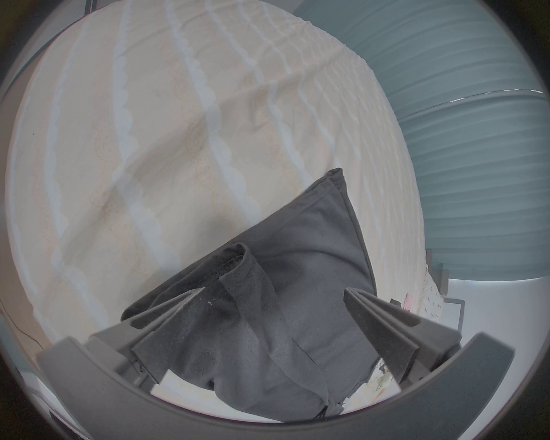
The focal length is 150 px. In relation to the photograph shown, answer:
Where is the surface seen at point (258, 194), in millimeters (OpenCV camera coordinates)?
(-14, -23, 134)

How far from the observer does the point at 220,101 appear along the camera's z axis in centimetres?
11.3

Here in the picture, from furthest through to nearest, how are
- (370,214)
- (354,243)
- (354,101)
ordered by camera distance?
1. (354,101)
2. (370,214)
3. (354,243)

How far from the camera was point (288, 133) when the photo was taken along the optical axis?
0.15 meters

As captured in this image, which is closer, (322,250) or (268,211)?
(268,211)

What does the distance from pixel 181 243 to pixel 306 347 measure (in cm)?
18.0

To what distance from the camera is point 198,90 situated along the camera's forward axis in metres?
0.10

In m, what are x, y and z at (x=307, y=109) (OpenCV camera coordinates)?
(0.047, -0.154, 0.177)

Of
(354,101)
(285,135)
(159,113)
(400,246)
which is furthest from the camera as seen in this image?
(400,246)

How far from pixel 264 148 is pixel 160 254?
12.8 cm

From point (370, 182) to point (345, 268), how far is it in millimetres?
185

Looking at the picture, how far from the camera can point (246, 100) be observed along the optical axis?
0.413 feet

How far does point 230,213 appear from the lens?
0.12 m

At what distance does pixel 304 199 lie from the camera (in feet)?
0.50

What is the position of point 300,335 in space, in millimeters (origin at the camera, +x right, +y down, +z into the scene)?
(30, 129, 140)

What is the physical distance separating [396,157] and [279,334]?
0.65 meters

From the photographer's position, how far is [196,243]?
10.5 cm

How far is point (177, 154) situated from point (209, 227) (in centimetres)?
6.2

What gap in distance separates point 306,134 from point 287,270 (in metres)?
0.16

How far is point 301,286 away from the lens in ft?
0.48

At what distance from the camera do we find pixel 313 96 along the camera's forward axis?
0.19m

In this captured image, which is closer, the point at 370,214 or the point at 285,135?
the point at 285,135

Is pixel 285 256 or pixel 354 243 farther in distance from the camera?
pixel 354 243
